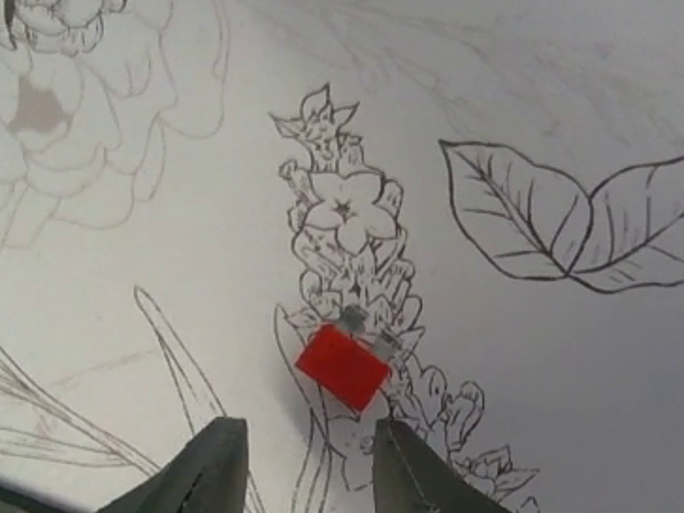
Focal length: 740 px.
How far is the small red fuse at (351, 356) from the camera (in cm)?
16.9
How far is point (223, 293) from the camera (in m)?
0.17
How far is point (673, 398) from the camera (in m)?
0.17
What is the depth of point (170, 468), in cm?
11.1
